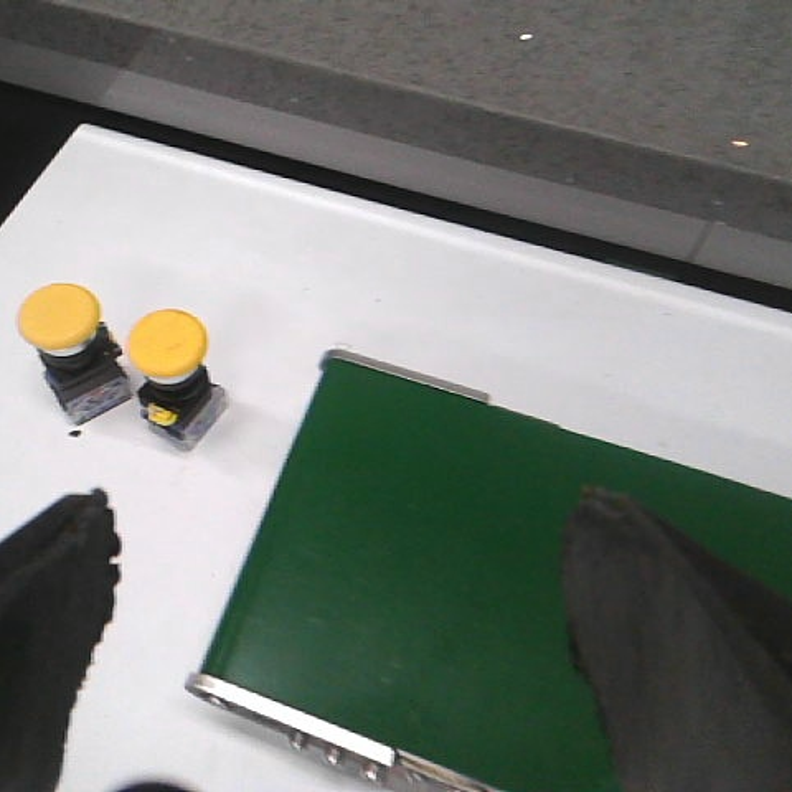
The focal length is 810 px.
**The yellow button near column 61, row 312: how wide?
A. 3.6 cm
B. 1.9 cm
C. 1.0 cm**
A. 3.6 cm

